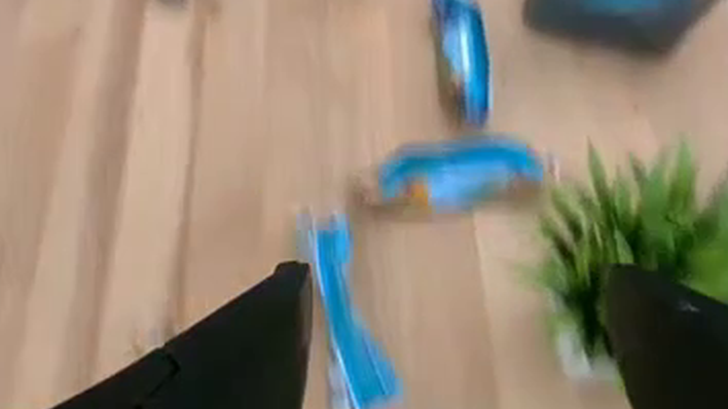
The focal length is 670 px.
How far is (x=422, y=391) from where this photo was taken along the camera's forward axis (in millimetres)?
396

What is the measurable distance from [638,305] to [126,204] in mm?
406

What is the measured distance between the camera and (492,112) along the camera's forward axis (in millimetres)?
481

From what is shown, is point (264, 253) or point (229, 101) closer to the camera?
point (264, 253)

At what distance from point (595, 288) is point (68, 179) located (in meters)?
0.343

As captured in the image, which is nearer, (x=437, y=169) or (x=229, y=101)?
(x=437, y=169)

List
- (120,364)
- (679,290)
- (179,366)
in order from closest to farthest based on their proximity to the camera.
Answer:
(179,366), (679,290), (120,364)

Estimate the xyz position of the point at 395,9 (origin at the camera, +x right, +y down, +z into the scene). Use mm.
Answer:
(26, -155, 523)

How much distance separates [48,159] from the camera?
463 mm

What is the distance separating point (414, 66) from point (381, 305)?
18.6 centimetres

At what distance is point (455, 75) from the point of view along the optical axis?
0.467 m

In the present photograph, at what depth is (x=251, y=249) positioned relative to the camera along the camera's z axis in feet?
1.427

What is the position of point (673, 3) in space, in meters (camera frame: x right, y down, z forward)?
(0.218, -0.142, 0.454)

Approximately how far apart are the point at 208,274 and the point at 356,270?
0.093 metres

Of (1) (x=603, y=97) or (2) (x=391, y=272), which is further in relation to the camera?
(1) (x=603, y=97)

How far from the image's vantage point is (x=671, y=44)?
0.489 meters

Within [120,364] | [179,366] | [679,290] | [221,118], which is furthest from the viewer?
[221,118]

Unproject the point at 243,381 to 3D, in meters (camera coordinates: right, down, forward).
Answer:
(-0.013, 0.019, 0.073)

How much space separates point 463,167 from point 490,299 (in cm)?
8.6

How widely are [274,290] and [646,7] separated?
0.454 metres

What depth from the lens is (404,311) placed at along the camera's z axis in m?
0.417

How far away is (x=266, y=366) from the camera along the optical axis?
80mm

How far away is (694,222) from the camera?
0.295m
